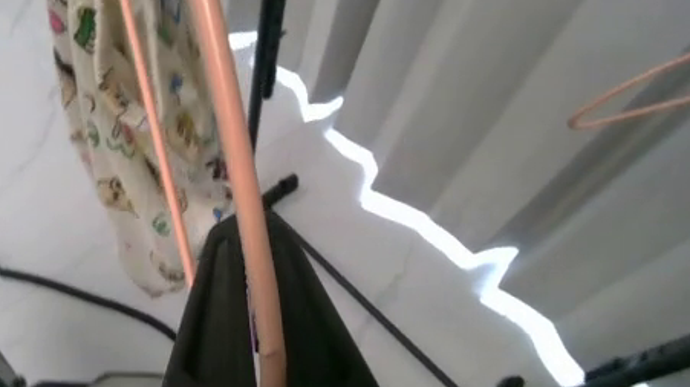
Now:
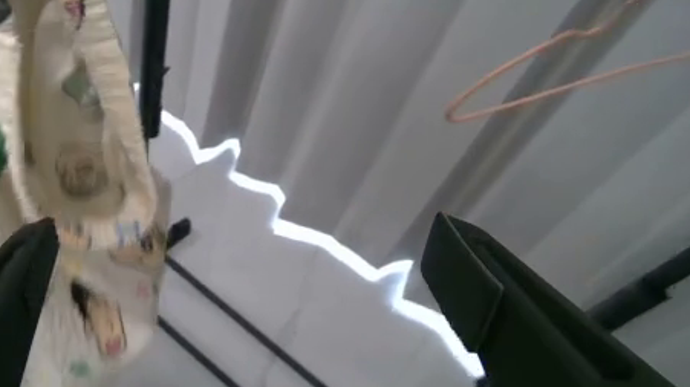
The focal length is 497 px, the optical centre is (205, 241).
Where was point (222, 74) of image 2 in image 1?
[342, 26]
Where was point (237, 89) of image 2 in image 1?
[357, 42]
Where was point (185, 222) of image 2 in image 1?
[293, 178]
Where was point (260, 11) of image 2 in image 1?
out of view
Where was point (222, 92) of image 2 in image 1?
[340, 45]
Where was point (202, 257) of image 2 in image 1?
[305, 214]
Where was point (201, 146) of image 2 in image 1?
[310, 100]
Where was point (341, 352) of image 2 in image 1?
[443, 321]
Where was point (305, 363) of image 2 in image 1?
[402, 328]
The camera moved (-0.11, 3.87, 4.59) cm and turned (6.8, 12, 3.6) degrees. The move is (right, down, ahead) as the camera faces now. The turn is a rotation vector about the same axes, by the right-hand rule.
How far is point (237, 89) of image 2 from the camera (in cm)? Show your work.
In image 1: (357, 42)
Lens distortion: small
Corrected for the turn = (357, 42) rotated by (-6.8, -12, -3.6) degrees = (235, 108)
Parallax in y = 108 − 89 = 19 px
Pixels from centre = 108 − 241 = -133 px
Depth = (focal length × move down − pixels from centre × move ahead) ÷ parallax = (497 × 3.87 − (-133) × 4.59) ÷ 19 = (1923.39 − (-610.47)) ÷ 19 = 2533.86 ÷ 19 = 133.4 cm
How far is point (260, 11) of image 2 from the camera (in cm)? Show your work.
In image 1: out of view, so can't triangulate
Depth ≈ 116.3 cm
